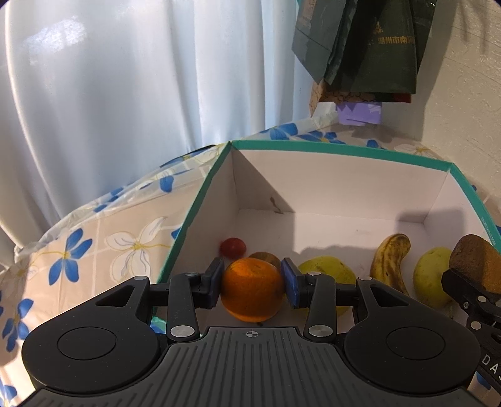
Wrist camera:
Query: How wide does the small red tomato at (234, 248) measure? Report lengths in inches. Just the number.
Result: 1.1
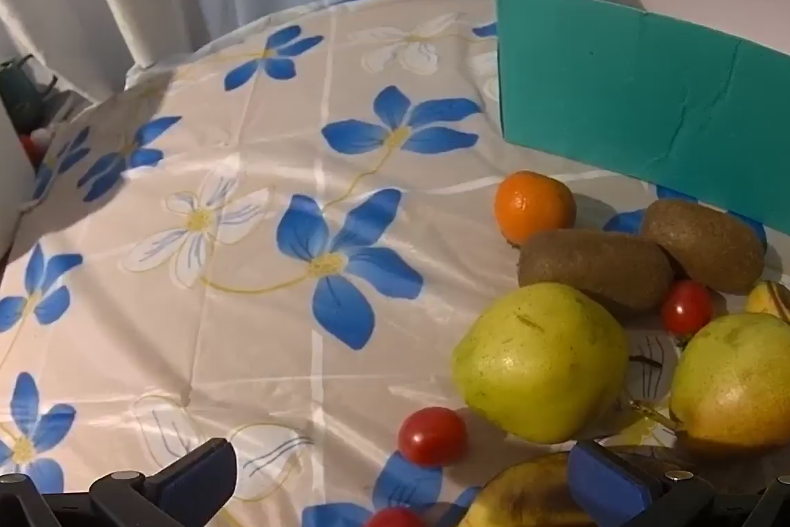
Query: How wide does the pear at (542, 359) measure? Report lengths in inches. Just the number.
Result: 2.3
